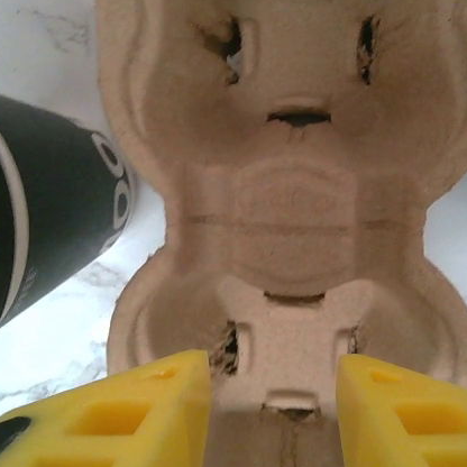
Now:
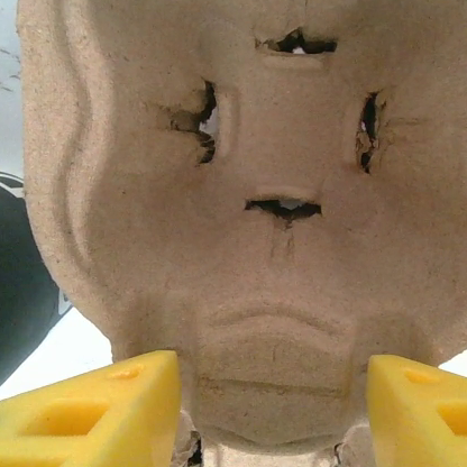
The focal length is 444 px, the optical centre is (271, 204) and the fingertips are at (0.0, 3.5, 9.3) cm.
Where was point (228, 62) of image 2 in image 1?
out of view
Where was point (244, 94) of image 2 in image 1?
[262, 25]
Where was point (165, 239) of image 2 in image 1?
[203, 138]
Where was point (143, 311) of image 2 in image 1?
[187, 180]
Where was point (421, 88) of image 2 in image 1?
out of view
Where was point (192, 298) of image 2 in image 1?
[226, 166]
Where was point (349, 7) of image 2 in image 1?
out of view
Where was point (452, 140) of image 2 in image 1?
[427, 25]
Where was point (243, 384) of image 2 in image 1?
[269, 226]
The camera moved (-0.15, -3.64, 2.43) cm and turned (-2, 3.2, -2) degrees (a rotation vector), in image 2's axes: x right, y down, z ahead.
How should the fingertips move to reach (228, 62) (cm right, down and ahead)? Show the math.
In image 1: out of view, so can't triangulate
Depth by eye ≈ 12.1 cm
Right of the camera = (x − centre x) × depth ÷ focal length = (228 − 271) × 12.1 ÷ 444 = -1.2 cm
Down from the camera = (y − centre y) × depth ÷ focal length = (62 − 204) × 12.1 ÷ 444 = -3.9 cm
Offset = (right, down, depth) − fingertips = (-1.2, -3.9, 12.1) − (0.0, 3.5, 9.3) = (-1.2, -7.4, 2.8) cm
Would closing now pinch that exact spot? no
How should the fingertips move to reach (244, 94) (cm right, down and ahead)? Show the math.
In image 1: (262, 25)
Lens distortion: small
With the camera's turn undone = (262, 25) rotated by (2, -3.2, 2) degrees = (243, 6)
Shift in y = 6 − 94 = -88 px
Pixels from centre = 6 − 204 = -198 px
Depth = (focal length × move down − pixels from centre × move ahead) ÷ shift = (444 × (-3.64) − (-198) × 2.43) ÷ (-88) = (-1616.16 − (-481.14)) ÷ (-88) = -1135.02 ÷ (-88) = 12.9 cm
Right of the camera = (x − centre x) × depth ÷ focal length = (244 − 271) × 12.9 ÷ 444 = -0.8 cm
Down from the camera = (y − centre y) × depth ÷ focal length = (94 − 204) × 12.9 ÷ 444 = -3.2 cm
Offset = (right, down, depth) − fingertips = (-0.8, -3.2, 12.9) − (0.0, 3.5, 9.3) = (-0.8, -6.7, 3.6) cm
Would closing now pinch that exact spot? no
